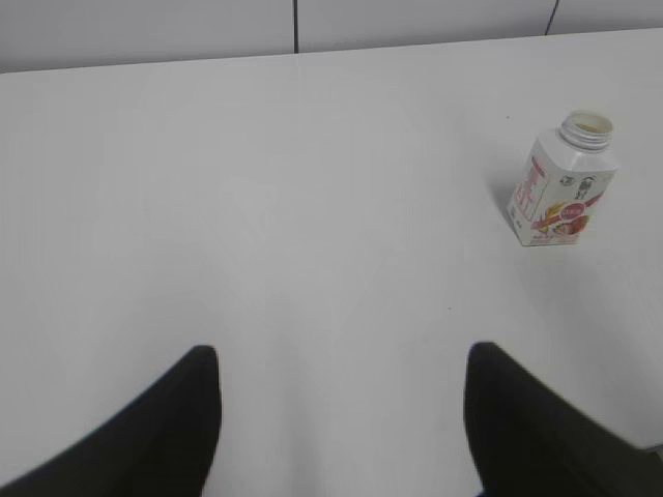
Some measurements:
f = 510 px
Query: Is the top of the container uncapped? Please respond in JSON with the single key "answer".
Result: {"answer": "yes"}
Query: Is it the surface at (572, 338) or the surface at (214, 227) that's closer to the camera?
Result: surface at (572, 338)
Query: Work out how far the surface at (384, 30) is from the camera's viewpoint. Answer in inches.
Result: 28.5
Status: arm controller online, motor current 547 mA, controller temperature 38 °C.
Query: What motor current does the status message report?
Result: The reported motor current is 547 mA.
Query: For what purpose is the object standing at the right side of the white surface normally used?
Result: It is normally used to hold a drink or other contents.
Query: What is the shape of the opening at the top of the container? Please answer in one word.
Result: Round
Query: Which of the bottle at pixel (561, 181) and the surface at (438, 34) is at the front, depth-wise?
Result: bottle at pixel (561, 181)
